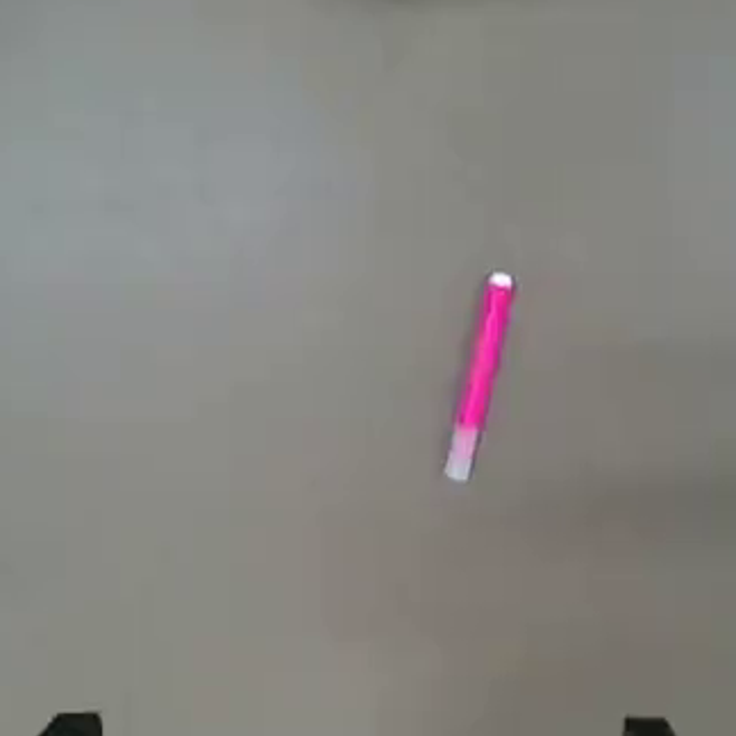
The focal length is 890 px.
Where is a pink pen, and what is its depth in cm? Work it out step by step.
Location: (498, 294)
Edges: (458, 479), (504, 273)
Size in the image = √((504 - 458)² + (479 - 273)²) = 211 px
Actual size ≈ 13.4 cm
Distance from the camera = focal length × actual size / size in the image = 890 × 13.4 / 211 = 56.5 cm
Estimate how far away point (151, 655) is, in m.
0.609
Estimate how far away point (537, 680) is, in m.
0.605
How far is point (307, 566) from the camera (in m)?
0.594
